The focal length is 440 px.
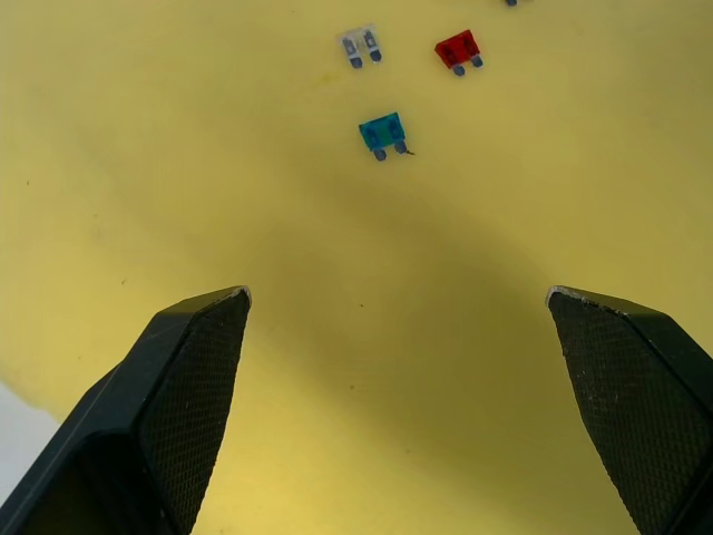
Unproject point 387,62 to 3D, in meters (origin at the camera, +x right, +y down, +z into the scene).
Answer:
(0.016, -0.097, 0.210)

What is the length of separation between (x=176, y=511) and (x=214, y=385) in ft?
0.070

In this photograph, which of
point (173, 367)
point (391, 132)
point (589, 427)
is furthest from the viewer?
point (391, 132)

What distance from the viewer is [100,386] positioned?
0.061 metres

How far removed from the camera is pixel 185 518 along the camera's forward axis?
0.224 feet

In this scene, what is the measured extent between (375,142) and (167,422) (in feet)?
0.504

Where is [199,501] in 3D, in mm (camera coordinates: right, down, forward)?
(-26, 40, 73)

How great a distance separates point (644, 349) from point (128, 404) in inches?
3.04

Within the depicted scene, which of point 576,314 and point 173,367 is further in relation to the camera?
point 576,314

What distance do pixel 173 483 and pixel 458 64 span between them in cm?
20.1

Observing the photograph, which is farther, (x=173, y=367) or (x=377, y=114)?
(x=377, y=114)

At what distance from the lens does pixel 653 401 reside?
67mm

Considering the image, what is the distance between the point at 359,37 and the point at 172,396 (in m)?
0.195

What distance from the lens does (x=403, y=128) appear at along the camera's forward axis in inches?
7.89

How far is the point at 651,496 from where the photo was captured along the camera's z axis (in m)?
0.067

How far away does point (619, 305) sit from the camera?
0.264 feet

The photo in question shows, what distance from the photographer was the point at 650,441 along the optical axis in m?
0.068

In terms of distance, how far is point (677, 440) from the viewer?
62 mm

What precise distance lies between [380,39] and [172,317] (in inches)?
7.38

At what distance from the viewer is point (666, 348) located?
0.067 m

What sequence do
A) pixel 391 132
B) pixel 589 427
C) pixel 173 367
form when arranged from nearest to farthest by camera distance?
pixel 173 367 < pixel 589 427 < pixel 391 132

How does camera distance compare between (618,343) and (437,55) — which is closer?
(618,343)

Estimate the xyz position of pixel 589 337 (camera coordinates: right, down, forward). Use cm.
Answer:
(4.7, 1.4, 8.6)
